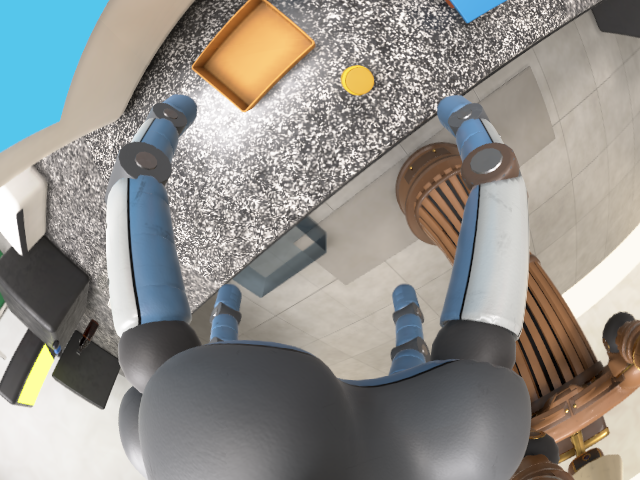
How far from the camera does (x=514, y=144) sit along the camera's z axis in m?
1.30

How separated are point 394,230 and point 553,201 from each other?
151.7cm

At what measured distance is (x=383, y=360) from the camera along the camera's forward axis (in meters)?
3.00

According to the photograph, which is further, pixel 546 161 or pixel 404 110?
pixel 546 161

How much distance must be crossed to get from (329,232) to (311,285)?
57.4 centimetres

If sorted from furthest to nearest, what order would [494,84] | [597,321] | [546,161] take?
[597,321] > [546,161] > [494,84]

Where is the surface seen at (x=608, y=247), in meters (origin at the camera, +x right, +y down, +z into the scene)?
(3.796, 0.099, 1.811)

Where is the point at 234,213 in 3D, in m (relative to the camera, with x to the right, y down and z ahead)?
(-0.231, -0.072, 0.665)

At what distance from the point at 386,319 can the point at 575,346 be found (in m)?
2.00

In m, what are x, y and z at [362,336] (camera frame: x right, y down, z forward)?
(0.461, 1.046, 2.621)

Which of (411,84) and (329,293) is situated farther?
(329,293)

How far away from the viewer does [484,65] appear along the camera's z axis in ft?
1.32

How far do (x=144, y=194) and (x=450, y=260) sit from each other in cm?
131.3

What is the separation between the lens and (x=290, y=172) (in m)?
0.59

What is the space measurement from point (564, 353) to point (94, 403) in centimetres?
272.5

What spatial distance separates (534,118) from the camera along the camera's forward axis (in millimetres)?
1164

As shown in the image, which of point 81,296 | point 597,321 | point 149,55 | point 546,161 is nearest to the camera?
point 149,55

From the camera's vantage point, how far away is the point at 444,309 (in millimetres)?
60

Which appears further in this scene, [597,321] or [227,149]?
[597,321]

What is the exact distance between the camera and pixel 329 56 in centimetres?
42.9

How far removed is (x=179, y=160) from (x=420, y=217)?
1.19 metres

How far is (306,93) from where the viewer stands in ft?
1.57

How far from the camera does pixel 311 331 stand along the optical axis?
8.431 feet
